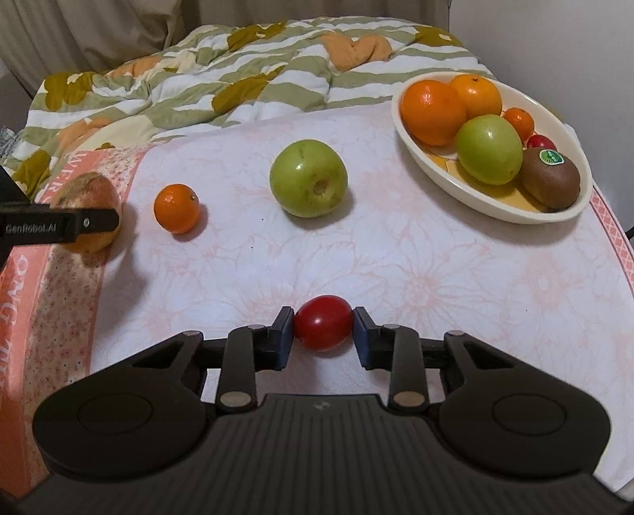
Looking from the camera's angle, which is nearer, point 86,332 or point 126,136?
point 86,332

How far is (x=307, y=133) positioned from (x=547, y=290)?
0.24 meters

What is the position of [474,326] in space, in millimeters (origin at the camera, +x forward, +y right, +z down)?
(162, 95, 51)

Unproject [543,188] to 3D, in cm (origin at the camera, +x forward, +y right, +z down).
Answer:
(17.8, 17.2, -4.3)

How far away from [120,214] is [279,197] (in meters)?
0.14

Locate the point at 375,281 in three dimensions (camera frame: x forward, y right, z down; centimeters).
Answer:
(18.3, 3.4, 2.4)

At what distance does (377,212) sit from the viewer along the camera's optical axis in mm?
211

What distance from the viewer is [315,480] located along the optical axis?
0.118ft

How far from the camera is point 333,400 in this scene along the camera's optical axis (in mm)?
58

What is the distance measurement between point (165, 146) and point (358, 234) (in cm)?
23.3

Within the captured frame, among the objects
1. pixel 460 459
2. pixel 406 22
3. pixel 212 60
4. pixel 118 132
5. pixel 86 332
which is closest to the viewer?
pixel 460 459

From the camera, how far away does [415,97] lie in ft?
0.69

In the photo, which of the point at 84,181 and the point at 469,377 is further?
the point at 84,181

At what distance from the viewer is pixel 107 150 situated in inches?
12.97

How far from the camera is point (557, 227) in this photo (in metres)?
0.19

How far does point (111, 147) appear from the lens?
561 millimetres

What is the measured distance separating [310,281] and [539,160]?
19.6 cm

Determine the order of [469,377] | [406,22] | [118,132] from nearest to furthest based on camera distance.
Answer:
1. [469,377]
2. [118,132]
3. [406,22]

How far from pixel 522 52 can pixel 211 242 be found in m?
1.03

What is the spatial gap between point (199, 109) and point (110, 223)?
21.48 inches

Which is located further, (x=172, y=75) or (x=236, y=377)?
(x=172, y=75)

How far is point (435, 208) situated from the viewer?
8.21 inches

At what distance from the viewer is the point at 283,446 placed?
0.04 m
